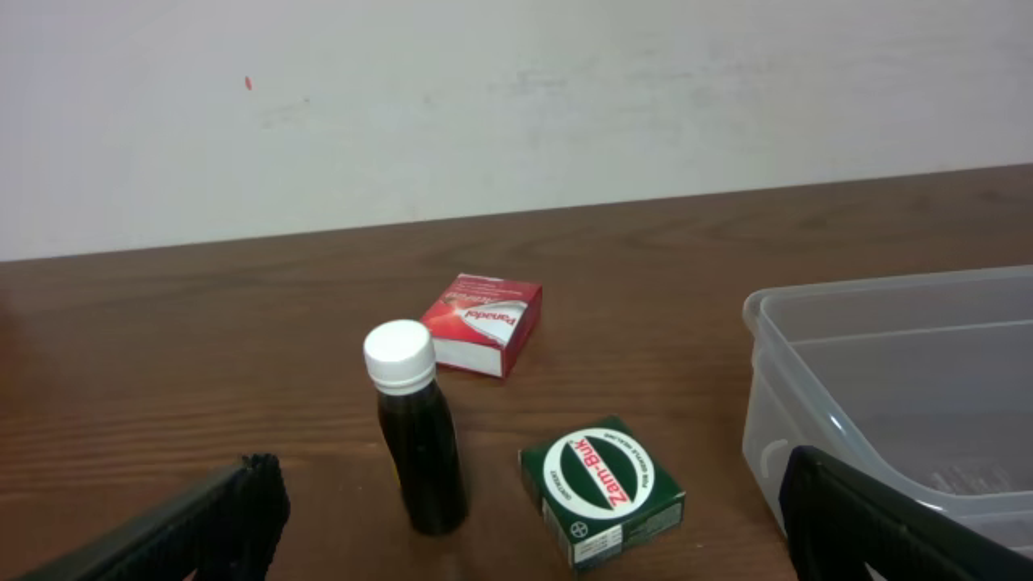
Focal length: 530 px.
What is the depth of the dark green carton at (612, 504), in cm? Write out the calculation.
Real span: about 6.3 cm
Endpoints: (573, 431), (634, 545)
Apparent span = sqrt((634 - 573)^2 + (545 - 431)^2) = 129 px
Depth = focal length * real span / apparent span = 530 * 6.3 / 129 = 25.9 cm
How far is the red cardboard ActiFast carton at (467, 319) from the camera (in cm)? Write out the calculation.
Real span: about 7.5 cm
Endpoints: (428, 311), (528, 332)
Apparent span = sqrt((528 - 428)^2 + (332 - 311)^2) = 102 px
Depth = focal length * real span / apparent span = 530 * 7.5 / 102 = 39.0 cm
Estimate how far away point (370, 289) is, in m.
0.488
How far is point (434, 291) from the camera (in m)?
0.480
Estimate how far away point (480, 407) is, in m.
0.347
